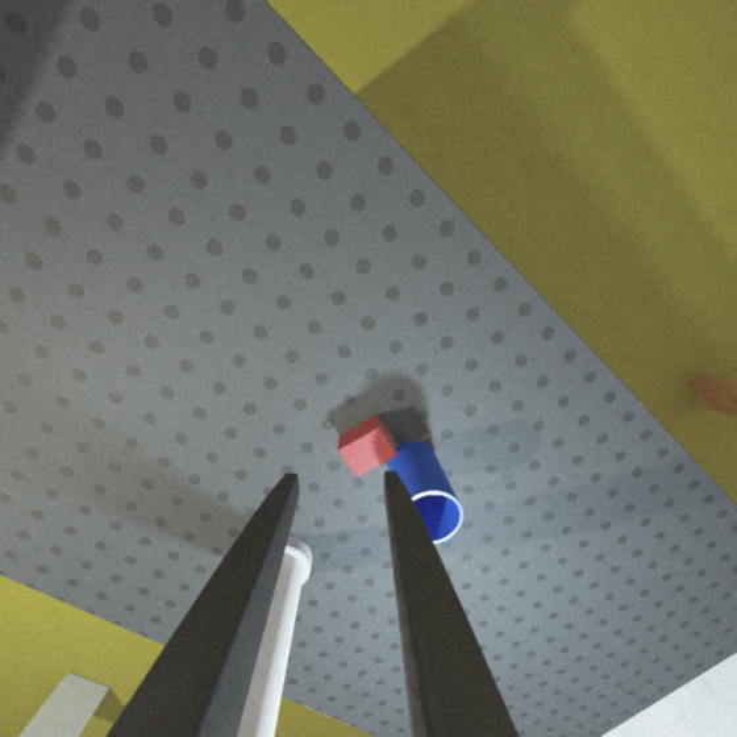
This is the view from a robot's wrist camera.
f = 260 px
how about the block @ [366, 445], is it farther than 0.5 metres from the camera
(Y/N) N
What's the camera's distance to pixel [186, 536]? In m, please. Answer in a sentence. Pixel [186, 536] is at a depth of 0.386 metres.
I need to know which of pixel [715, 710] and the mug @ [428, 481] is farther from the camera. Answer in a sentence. Of pixel [715, 710] and the mug @ [428, 481], the one sitting further away is pixel [715, 710].
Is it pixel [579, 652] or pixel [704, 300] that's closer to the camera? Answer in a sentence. Comparing pixel [579, 652] with pixel [704, 300], the nearer to the camera is pixel [579, 652].
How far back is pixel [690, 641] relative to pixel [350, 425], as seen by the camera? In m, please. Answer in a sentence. Behind pixel [350, 425], at a greater camera distance, sits pixel [690, 641], by 0.155 metres.
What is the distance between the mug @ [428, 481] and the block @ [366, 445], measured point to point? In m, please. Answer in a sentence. The real-world distance between the mug @ [428, 481] and the block @ [366, 445] is approximately 0.080 metres.
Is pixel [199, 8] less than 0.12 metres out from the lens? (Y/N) N
